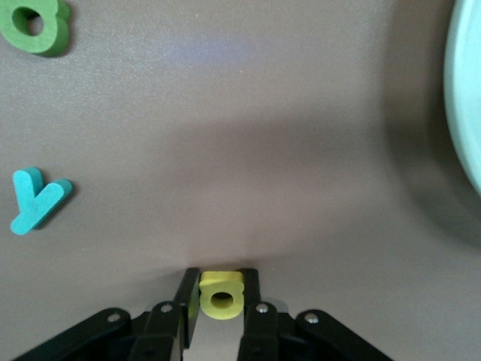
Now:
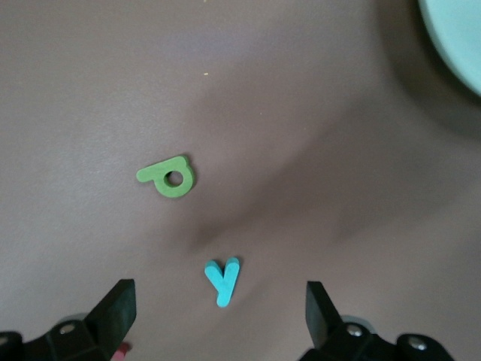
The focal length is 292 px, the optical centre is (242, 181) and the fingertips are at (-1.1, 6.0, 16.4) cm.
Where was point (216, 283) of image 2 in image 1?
[22, 198]
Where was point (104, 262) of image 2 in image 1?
out of view
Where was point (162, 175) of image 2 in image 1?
[13, 5]
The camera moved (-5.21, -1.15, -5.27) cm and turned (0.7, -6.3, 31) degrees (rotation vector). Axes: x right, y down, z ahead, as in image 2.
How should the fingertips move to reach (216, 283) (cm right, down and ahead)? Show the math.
Match in image 1: (22, 198)
Lens distortion: small
With the camera's turn undone = (22, 198) rotated by (-0.7, 6.3, -31) degrees = (104, 296)
Disparity in x = 104 - 216 = -112 px
Pixels from centre = 104 - 242 = -138 px
Depth = (focal length · move right - pixels from centre · move ahead) / disparity = (292 · (-5.21) - (-138) · (-5.27)) / (-112) = (-1521.32 - 727.26) / (-112) = -2248.58 / (-112) = 20.1 cm
Right of the camera = (x - centre x) · depth / focal length = (216 - 242) · 20.1 / 292 = -1.8 cm
Down from the camera = (y - centre y) · depth / focal length = (283 - 181) · 20.1 / 292 = 7.0 cm
From the fingertips = (right, down, depth) - fingertips = (-1.8, 7.0, 20.1) - (-1.1, 6.0, 16.4) = (-0.7, 1.0, 3.7) cm
If I closed now, would that point be between the fingertips? no
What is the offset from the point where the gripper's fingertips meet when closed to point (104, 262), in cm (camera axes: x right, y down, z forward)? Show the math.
Match in image 1: out of view, so can't triangulate
Estimated depth ≈ 19.9 cm
Right of the camera = (x - centre x) · depth / focal length = (104 - 242) · 19.9 / 292 = -9.4 cm
Down from the camera = (y - centre y) · depth / focal length = (262 - 181) · 19.9 / 292 = 5.5 cm
From the fingertips = (right, down, depth) - fingertips = (-9.4, 5.5, 19.9) - (-1.1, 6.0, 16.4) = (-8.3, -0.5, 3.5) cm
If I closed now, would that point be between the fingertips? no
